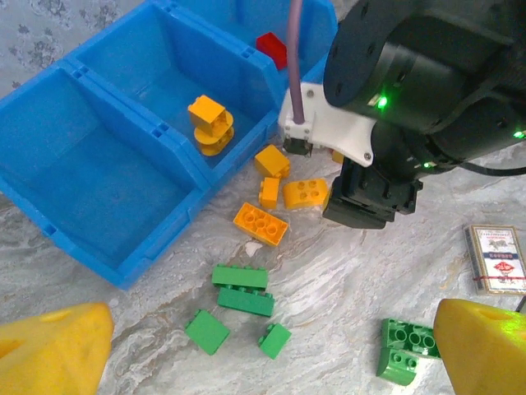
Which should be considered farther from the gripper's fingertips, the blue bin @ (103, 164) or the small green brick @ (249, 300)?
The blue bin
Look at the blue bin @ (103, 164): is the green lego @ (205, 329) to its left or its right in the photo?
Right
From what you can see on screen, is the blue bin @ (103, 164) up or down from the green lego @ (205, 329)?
Up
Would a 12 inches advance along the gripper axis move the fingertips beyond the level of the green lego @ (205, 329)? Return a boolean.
True
